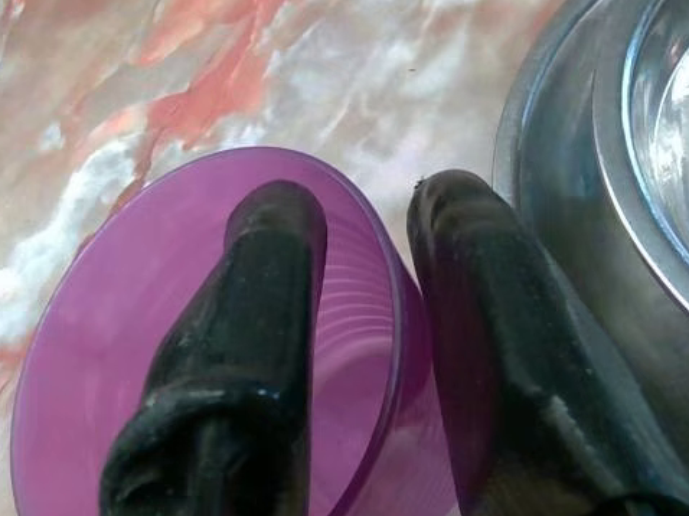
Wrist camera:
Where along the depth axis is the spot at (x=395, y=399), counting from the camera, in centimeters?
About 8.6 cm.

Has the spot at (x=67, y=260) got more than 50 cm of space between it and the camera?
Nope.

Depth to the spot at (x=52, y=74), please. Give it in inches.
About 12.5 in.

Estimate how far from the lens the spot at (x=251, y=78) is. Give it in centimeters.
About 25.2 cm.

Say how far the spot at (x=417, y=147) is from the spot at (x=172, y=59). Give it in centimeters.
About 14.9 cm.

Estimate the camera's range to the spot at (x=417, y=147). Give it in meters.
About 0.198 m.

